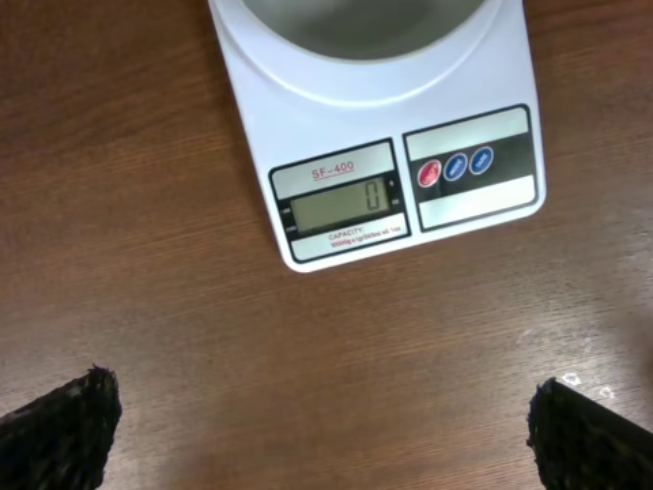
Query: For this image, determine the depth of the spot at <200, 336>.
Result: Around 10.9 in.
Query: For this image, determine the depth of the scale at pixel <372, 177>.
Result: Around 9.4 in.
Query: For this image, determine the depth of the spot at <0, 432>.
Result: Around 2.6 in.
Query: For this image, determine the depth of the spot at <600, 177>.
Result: Around 10.2 in.
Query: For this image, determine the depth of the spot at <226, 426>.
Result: Around 11.3 in.
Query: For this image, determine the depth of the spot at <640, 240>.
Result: Around 10.5 in.
